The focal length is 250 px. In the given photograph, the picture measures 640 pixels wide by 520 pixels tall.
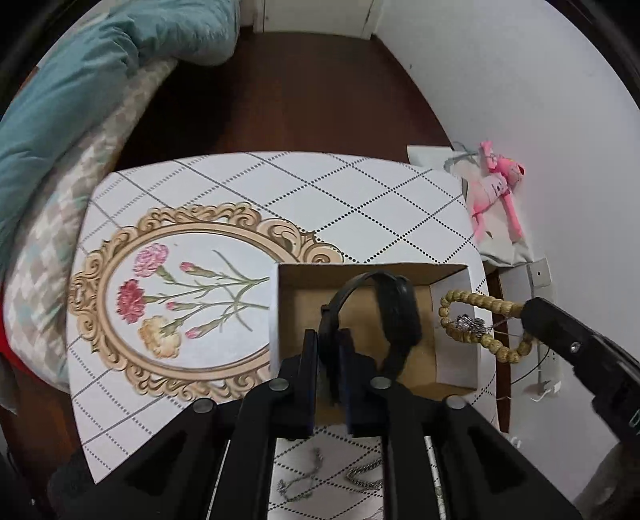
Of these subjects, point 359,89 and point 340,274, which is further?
point 359,89

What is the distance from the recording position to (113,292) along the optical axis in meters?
0.20

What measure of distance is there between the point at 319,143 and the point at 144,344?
2.910ft

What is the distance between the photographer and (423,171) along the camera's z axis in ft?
1.03

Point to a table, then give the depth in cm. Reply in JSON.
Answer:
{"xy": [280, 192], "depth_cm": 26.9}

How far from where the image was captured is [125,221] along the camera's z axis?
22.8 centimetres

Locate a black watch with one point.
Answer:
(385, 316)

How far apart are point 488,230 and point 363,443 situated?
0.70m

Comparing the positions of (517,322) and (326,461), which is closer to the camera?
(326,461)

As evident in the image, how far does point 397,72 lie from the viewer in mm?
1130

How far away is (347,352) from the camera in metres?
0.10

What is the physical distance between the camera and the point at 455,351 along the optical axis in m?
0.21

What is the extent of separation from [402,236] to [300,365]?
0.742 ft

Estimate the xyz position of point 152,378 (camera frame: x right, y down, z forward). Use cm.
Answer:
(-17.5, 11.0, 19.1)

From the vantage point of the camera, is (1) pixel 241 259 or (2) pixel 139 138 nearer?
(1) pixel 241 259

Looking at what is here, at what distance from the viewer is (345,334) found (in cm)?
11.3

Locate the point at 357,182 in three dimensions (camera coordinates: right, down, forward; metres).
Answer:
(0.043, -0.111, 0.290)

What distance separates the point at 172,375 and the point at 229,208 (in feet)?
0.62

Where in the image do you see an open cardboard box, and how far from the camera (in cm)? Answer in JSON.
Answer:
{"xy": [456, 360], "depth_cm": 20.7}

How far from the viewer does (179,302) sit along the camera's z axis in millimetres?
218
